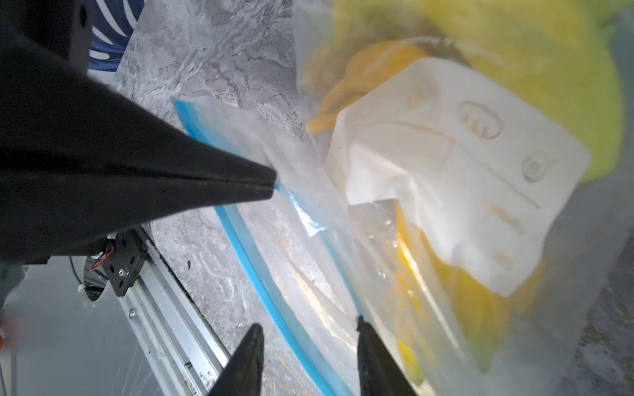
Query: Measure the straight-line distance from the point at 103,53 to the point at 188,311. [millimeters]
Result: 539 millimeters.
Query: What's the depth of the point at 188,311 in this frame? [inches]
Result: 11.0 inches.
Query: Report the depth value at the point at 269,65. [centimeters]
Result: 28.3 centimeters.
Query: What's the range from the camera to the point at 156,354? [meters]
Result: 0.287 meters.
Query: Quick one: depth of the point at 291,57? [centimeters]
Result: 26.9 centimeters.
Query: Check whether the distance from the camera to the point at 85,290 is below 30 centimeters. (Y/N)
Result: N.
